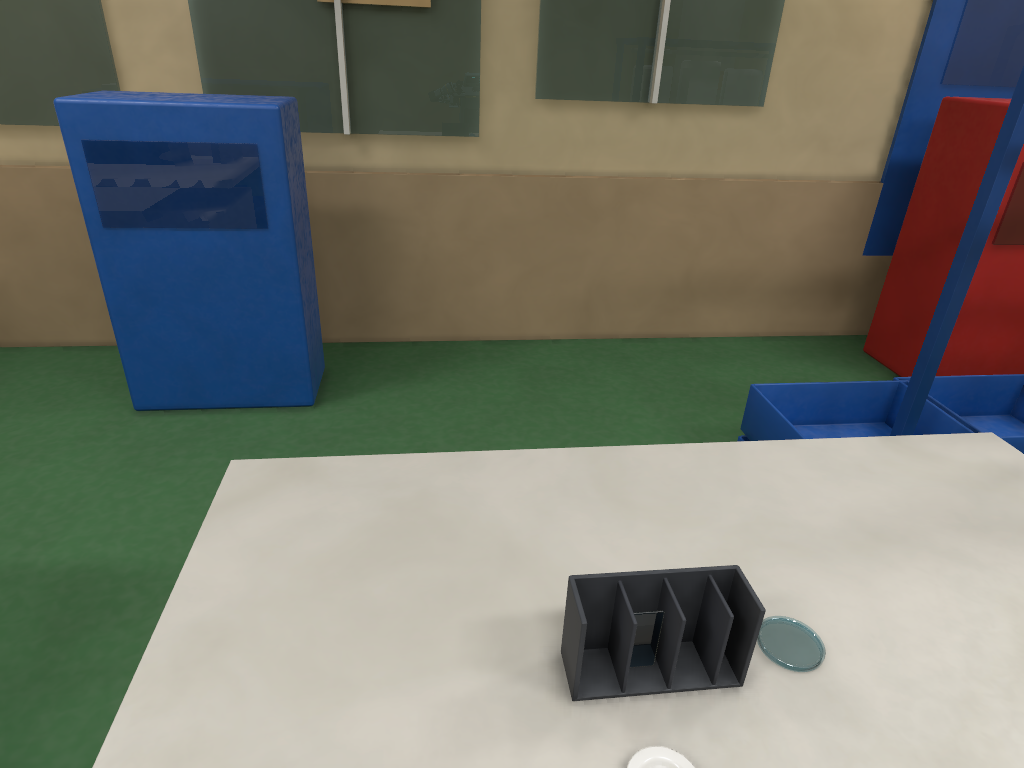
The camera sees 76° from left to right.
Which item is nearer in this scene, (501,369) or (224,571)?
(224,571)

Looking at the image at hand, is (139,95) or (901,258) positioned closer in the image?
(139,95)

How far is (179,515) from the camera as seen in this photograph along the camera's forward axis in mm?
2491

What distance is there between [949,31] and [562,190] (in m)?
2.279

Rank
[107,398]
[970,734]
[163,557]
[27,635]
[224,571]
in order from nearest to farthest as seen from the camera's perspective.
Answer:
[970,734]
[224,571]
[27,635]
[163,557]
[107,398]

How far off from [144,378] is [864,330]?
4344mm

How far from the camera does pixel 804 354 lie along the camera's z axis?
4.085 metres

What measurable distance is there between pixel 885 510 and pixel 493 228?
9.184 feet

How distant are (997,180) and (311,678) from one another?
229.9cm

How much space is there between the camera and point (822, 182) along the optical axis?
12.732 ft

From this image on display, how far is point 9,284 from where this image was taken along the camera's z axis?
11.710 ft

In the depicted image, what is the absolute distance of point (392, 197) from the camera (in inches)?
142.13

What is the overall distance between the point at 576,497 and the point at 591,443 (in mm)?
1699

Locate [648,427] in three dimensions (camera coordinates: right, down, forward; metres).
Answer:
(0.675, 0.215, 3.214)

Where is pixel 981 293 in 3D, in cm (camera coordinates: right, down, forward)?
(248.1, -47.8, 343.4)

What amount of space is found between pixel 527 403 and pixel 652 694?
2449 millimetres

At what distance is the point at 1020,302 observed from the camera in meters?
3.491

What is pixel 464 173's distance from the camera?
12.029 ft

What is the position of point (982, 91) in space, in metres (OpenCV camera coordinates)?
(2.714, -1.687, 3.749)

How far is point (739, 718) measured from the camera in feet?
3.066

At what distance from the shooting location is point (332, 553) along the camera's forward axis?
3.941 ft

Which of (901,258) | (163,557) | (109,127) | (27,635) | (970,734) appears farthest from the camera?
(901,258)

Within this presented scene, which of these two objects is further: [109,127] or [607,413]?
[607,413]
